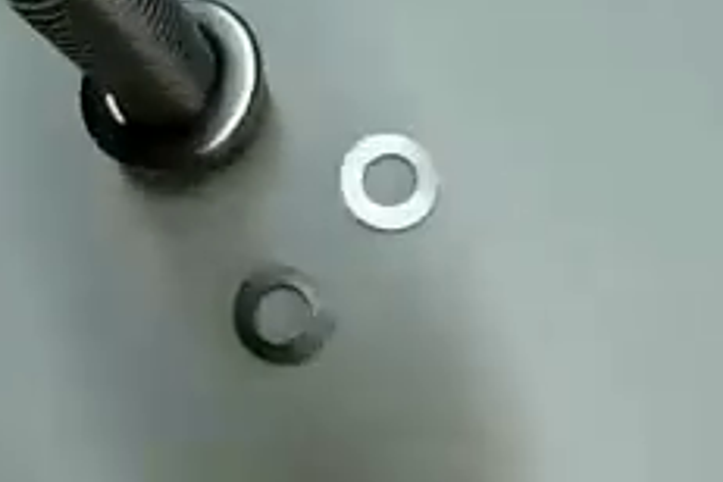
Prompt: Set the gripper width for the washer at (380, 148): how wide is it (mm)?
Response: Around 19mm.

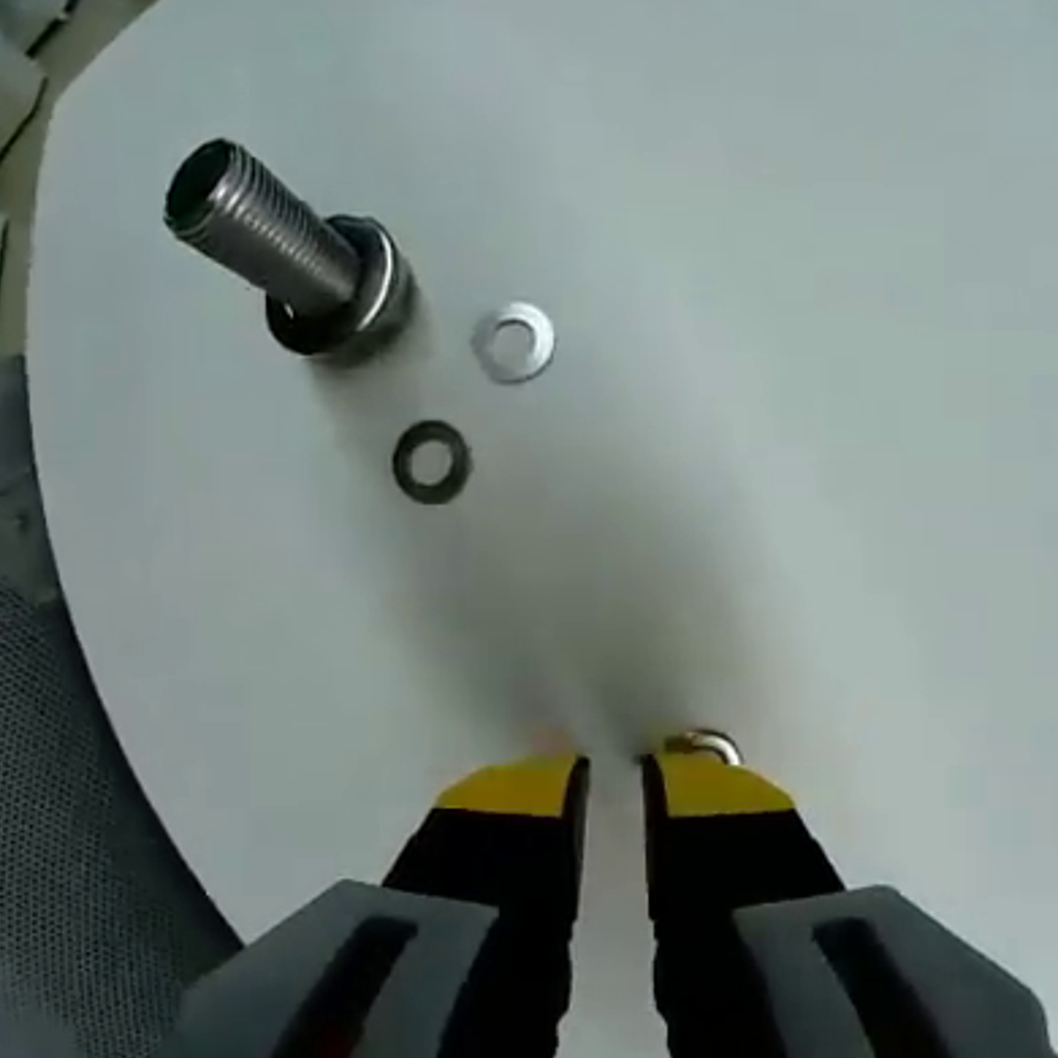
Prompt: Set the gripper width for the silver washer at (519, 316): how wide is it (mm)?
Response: Around 19mm.

